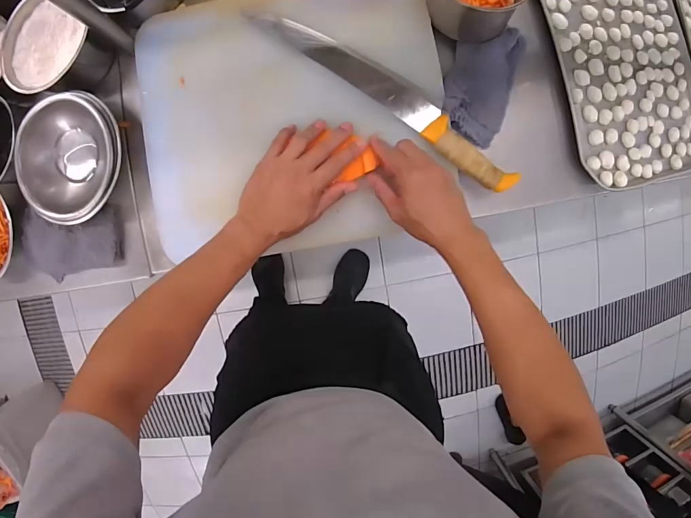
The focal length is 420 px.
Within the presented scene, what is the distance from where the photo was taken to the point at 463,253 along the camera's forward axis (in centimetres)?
42.9

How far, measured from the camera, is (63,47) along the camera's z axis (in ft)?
1.40

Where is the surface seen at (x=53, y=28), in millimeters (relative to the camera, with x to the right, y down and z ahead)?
(-415, -314, 413)

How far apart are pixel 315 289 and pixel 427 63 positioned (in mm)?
994

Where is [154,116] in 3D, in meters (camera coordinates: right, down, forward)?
(-0.246, -0.179, 0.473)

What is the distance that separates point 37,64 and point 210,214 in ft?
1.12

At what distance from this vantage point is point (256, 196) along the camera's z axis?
0.46 meters

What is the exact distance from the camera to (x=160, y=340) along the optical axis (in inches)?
13.52

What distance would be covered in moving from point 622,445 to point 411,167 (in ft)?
5.19

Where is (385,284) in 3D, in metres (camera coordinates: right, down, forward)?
(0.136, 0.087, 1.406)

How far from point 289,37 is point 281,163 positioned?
6.60 inches

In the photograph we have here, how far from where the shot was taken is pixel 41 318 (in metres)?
1.32

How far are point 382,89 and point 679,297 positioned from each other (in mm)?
1930

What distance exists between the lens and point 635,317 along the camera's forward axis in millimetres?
1574

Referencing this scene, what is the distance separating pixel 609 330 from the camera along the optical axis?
1.58 m

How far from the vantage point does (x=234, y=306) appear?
129.5cm

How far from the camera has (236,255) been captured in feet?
1.47

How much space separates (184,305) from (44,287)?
0.34 m
